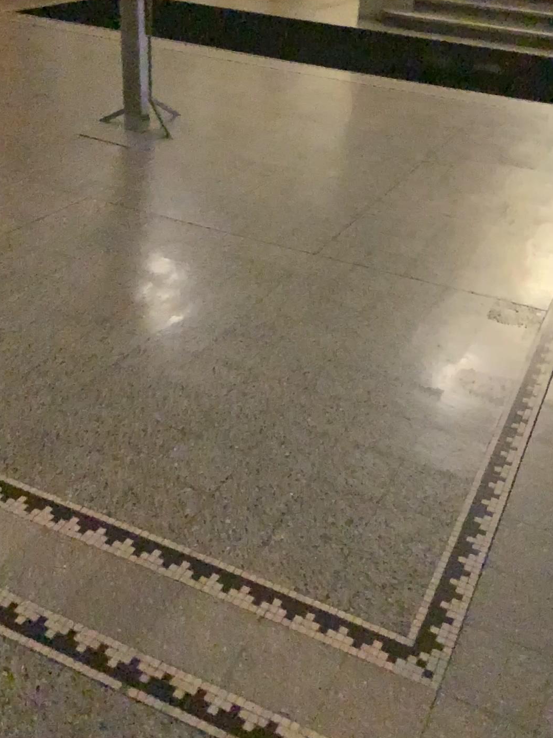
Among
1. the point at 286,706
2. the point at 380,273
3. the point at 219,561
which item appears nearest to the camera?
the point at 286,706

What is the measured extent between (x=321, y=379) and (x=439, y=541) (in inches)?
30.7

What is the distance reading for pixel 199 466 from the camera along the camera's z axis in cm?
232

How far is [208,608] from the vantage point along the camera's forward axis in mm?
1888

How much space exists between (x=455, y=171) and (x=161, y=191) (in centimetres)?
170

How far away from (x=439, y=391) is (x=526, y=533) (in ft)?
2.17

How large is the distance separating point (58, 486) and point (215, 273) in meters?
1.39

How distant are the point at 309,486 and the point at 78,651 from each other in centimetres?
76

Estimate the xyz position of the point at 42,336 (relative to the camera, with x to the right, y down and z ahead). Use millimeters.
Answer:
(-801, -112, 2873)

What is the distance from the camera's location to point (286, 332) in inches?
118

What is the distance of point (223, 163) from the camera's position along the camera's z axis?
4.55 meters

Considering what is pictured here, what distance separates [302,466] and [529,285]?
1.60 m

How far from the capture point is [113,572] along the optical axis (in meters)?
1.97

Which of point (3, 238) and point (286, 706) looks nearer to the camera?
point (286, 706)

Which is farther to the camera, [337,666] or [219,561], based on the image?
[219,561]

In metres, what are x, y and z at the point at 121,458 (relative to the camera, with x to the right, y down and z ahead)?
(-0.43, 0.25, 2.32)

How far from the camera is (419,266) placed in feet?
11.6

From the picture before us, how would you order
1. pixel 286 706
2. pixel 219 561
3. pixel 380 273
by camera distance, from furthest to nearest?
1. pixel 380 273
2. pixel 219 561
3. pixel 286 706

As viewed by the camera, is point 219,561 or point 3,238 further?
point 3,238

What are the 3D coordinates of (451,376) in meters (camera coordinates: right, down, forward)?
(0.59, 0.02, 2.79)

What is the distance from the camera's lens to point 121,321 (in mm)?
2993

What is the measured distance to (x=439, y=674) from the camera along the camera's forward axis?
1765 mm

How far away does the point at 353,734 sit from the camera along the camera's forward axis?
1.64 metres
